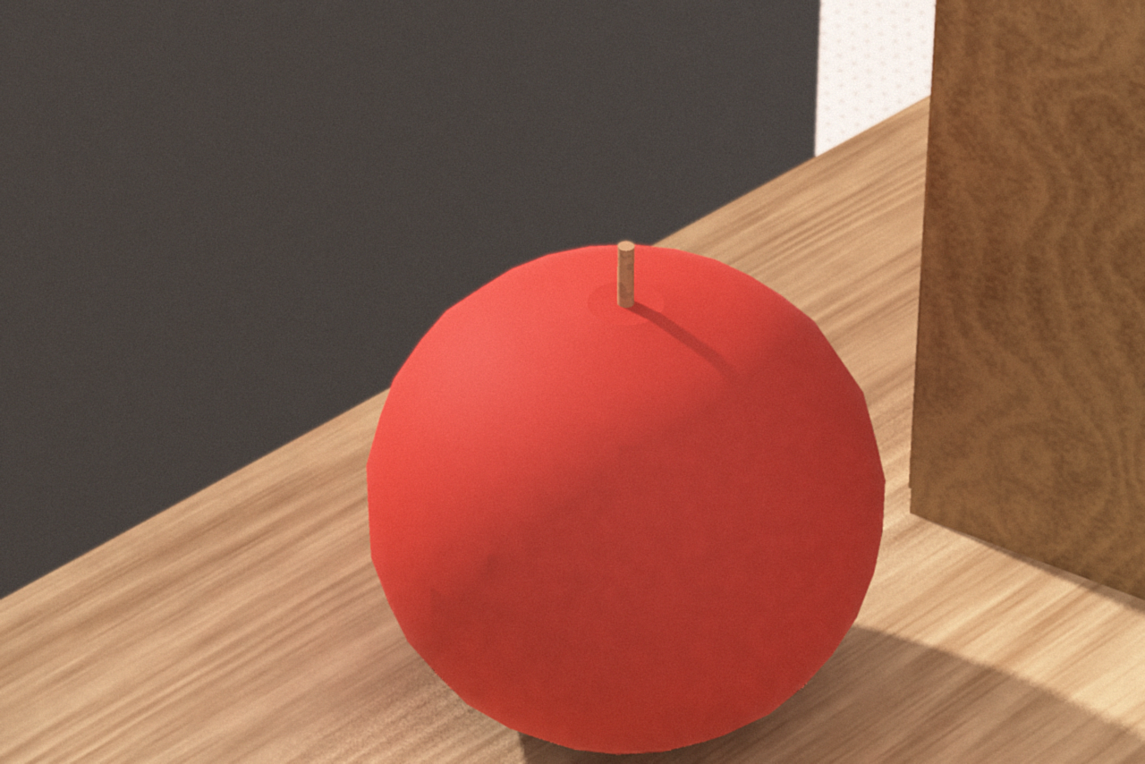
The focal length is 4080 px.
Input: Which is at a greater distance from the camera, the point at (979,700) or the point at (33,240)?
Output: point at (33,240)
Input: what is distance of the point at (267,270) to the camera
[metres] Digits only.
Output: 1.069
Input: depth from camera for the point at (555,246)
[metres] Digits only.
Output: 1.150
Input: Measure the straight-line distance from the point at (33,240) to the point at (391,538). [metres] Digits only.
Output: 0.413
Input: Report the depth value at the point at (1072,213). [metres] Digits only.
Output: 0.631
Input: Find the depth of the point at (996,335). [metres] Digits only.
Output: 0.652
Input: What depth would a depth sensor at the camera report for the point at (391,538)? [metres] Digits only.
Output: 0.608
